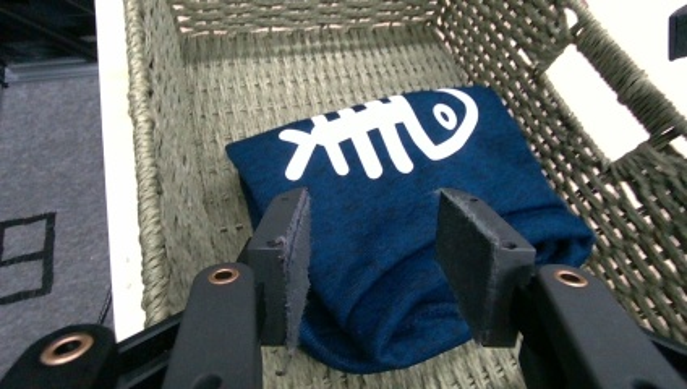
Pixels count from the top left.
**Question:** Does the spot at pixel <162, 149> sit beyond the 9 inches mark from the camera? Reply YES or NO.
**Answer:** NO.

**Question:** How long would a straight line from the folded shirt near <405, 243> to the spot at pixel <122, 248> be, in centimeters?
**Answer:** 18.2 centimeters.

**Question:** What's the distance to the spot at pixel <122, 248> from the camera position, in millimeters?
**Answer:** 227 millimeters.

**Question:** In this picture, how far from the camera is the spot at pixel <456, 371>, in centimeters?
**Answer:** 21.8 centimeters.

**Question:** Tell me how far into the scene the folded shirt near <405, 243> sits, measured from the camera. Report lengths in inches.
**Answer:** 7.6 inches.

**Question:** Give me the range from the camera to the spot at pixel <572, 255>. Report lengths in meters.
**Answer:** 0.214 meters.

